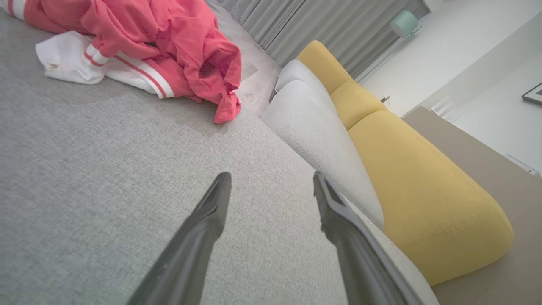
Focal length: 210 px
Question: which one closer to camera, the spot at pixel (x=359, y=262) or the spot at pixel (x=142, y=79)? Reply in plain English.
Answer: From the camera's viewpoint, the closer of the spot at pixel (x=359, y=262) and the spot at pixel (x=142, y=79) is the spot at pixel (x=359, y=262).

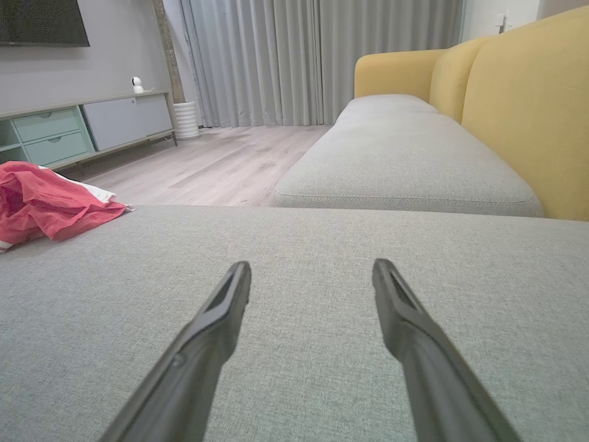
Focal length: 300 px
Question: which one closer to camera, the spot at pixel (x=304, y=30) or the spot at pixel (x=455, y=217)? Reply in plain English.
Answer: From the camera's viewpoint, the closer of the spot at pixel (x=304, y=30) and the spot at pixel (x=455, y=217) is the spot at pixel (x=455, y=217).

